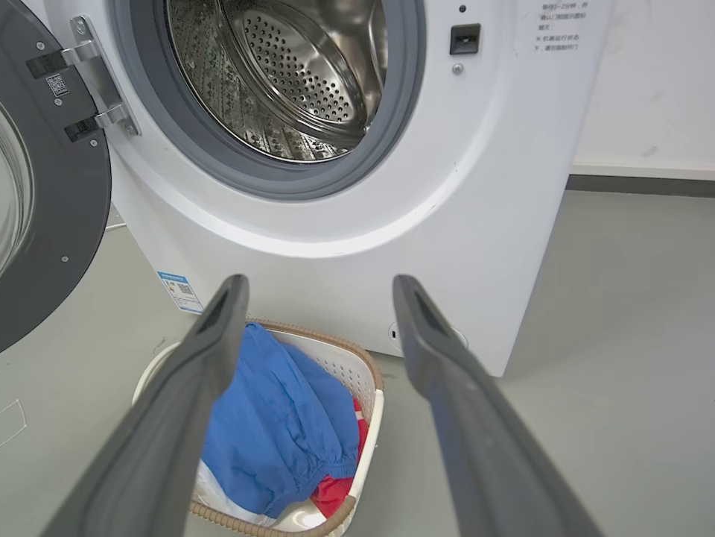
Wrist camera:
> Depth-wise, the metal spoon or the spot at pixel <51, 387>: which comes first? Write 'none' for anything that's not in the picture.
none
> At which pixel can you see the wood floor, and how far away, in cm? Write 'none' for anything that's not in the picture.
none
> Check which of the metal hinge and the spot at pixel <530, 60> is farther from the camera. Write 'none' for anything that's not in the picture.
The metal hinge.
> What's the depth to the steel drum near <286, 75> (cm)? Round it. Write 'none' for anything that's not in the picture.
Its depth is about 73 centimeters.
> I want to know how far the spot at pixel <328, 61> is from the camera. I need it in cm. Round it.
That's 70 centimeters.
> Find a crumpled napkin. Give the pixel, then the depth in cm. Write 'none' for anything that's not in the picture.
none
